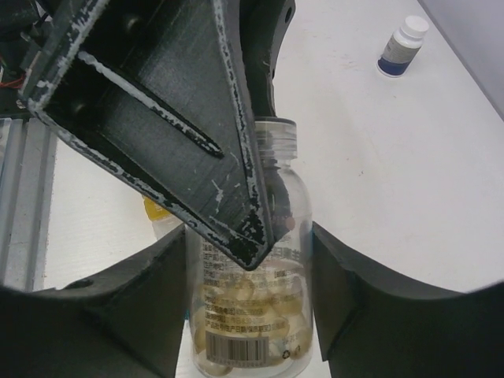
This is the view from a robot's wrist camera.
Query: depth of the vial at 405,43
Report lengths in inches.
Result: Its depth is about 19.2 in.
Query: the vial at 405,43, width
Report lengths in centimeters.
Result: About 4.8 cm.
